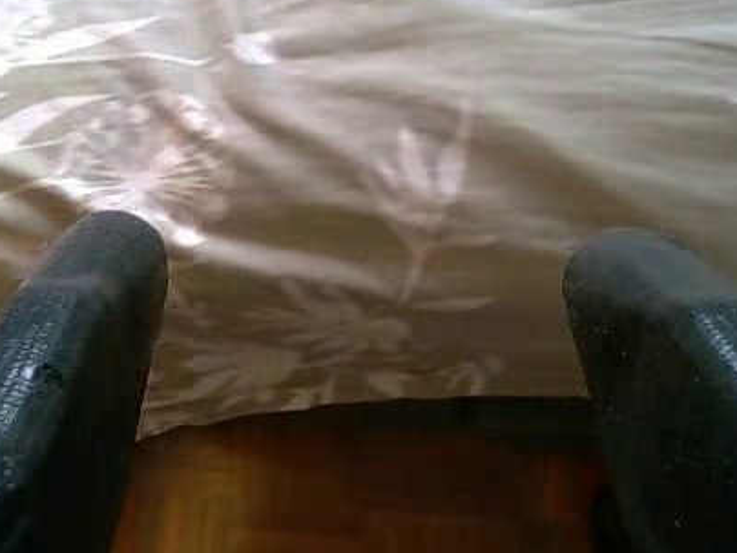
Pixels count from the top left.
Operator: For the spot at column 420, row 552 and the spot at column 467, row 208, which is farther from the camera?
Robot: Between the spot at column 420, row 552 and the spot at column 467, row 208, the greater distance from the camera belongs to the spot at column 420, row 552.
Operator: What's the distance to the spot at column 223, row 159 from the camera position? Use cm.
Robot: Along the camera's viewing axis, the spot at column 223, row 159 is 30.9 centimeters out.
Operator: the depth at the spot at column 124, row 159? Use cm.
Robot: The spot at column 124, row 159 sits 31.9 centimeters from the camera.
Operator: What's the camera depth reading for the spot at column 276, row 329? Use cm.
Robot: Measured from the camera, the spot at column 276, row 329 is 36.0 centimeters away.
